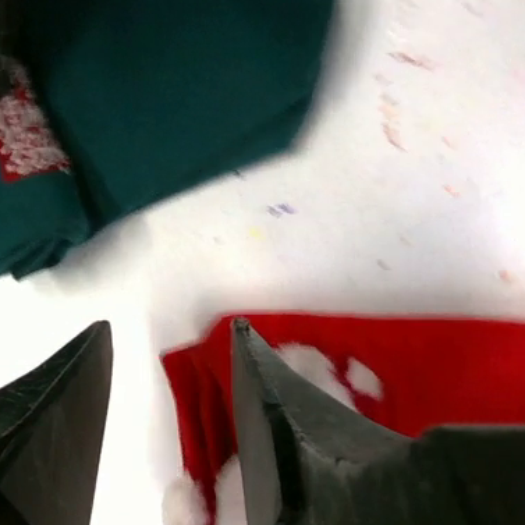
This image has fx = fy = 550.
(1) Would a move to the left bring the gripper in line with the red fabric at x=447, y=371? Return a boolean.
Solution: false
